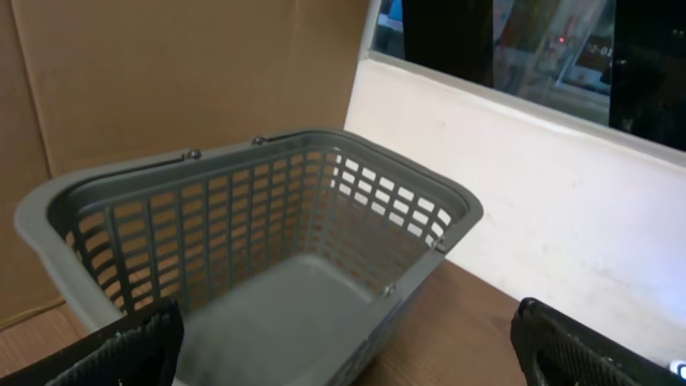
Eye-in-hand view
Prompt: Forward gap along the approach axis between gripper tips and the grey basket @ x=146, y=229 (metres)? Roughly is fine. Digits only.
Response: 0.26

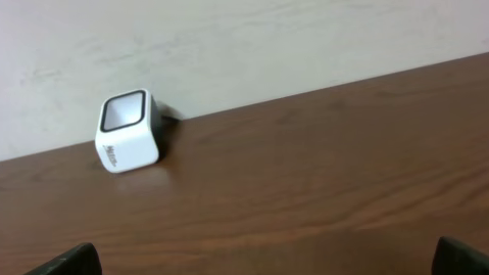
Prompt: Forward gap along the approach axis between gripper tips and the small white scanner @ x=127, y=137 (metres)? Roughly is fine. Digits only.
Response: 0.37

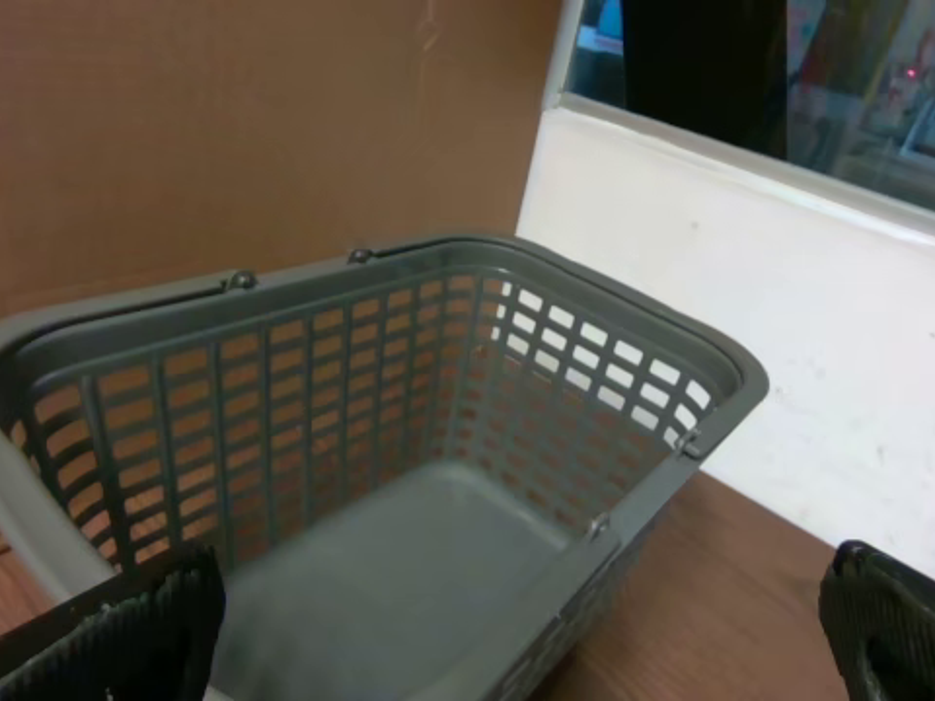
Prompt: Forward gap along the approach axis between gripper tips and the grey basket @ x=195, y=409 (metres)? Roughly is fine. Digits only.
Response: 0.28

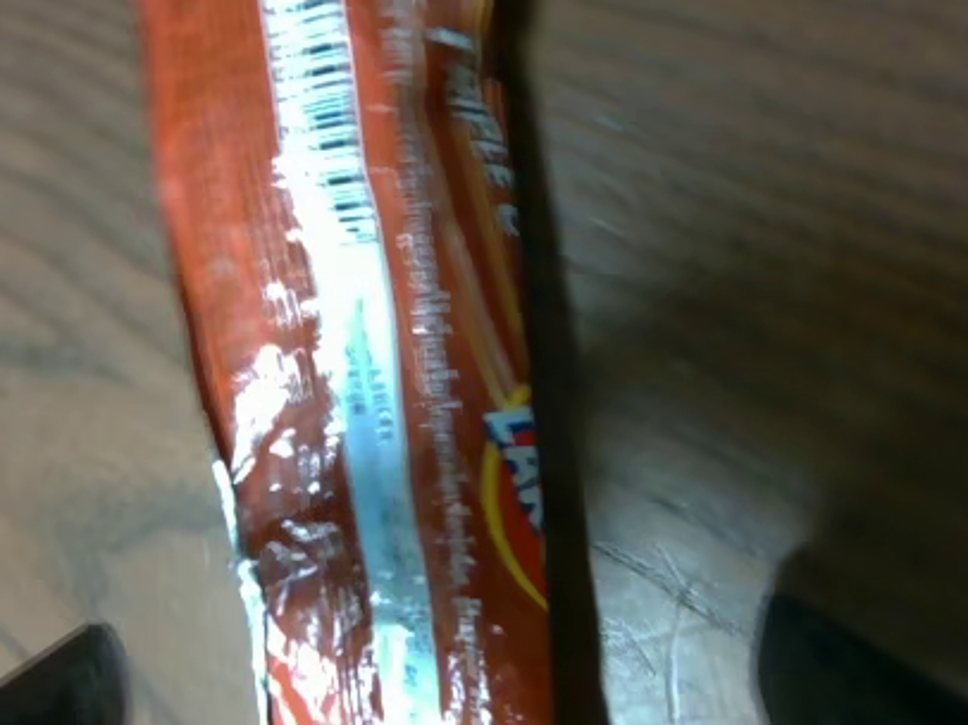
Prompt: Forward gap along the approach axis between gripper tips and the crinkled packet @ x=327, y=101 (metres)? Roughly is fine. Digits only.
Response: 0.02

